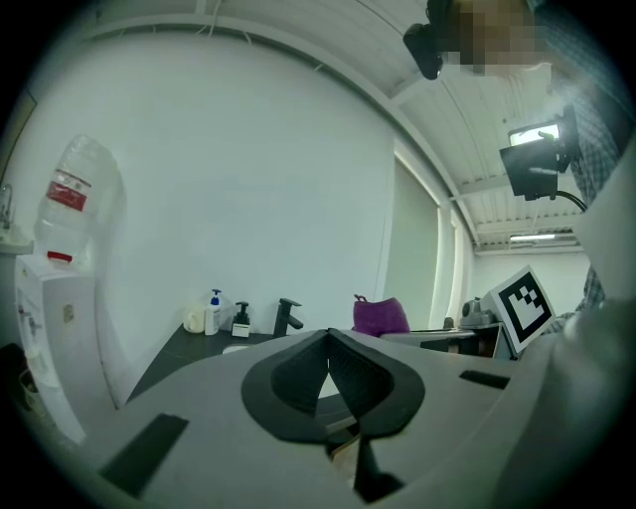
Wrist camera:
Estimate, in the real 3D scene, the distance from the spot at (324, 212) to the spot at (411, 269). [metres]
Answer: 1.34 meters
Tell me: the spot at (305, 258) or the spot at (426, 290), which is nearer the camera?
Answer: The spot at (305, 258)
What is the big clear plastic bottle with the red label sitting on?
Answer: A white water dispenser
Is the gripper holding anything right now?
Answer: No, the gripper doesn't appear to be holding anything.
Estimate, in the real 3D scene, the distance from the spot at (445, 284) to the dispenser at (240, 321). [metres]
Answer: 2.91 meters
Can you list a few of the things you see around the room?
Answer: Water jug, pump bottles, black faucet, purple cloth item, black-and-white marker
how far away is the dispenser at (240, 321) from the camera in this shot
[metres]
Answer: 0.59 meters
